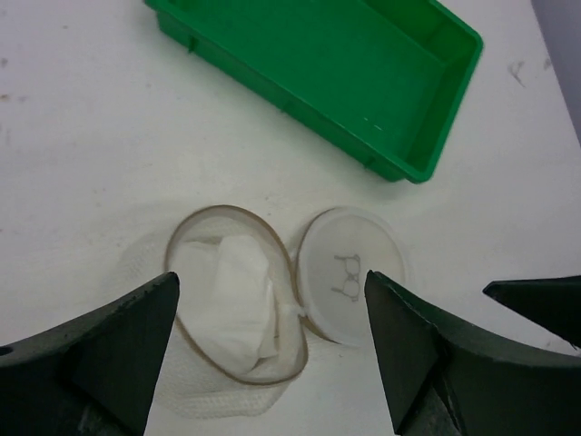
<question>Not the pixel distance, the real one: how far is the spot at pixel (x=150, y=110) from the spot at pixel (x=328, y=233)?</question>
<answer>About 24.4cm</answer>
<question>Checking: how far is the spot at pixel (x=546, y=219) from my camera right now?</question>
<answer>About 54.0cm</answer>
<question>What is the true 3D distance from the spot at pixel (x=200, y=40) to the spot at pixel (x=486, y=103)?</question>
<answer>About 43.5cm</answer>
